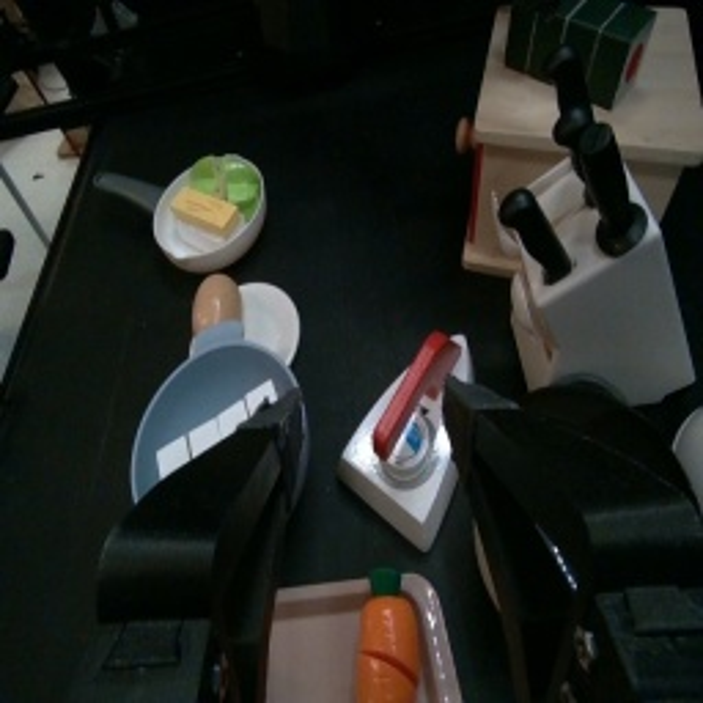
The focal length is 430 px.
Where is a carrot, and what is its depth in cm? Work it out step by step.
Location: (391, 646)
Edge pixels: (361, 635), (418, 635)
Span in the image = 418 − 361 = 57 px
Actual span ≈ 3.4 cm
Depth = focal length × actual span / span in the image = 430 × 3.4 / 57 = 25.6 cm
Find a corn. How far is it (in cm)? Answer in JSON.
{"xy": [204, 201], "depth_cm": 47.6}
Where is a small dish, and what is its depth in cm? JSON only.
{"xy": [273, 322], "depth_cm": 41.7}
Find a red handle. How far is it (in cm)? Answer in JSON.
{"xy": [410, 396], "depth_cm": 27.1}
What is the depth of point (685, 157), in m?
0.319
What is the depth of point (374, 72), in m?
0.649
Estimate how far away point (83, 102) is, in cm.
66.5
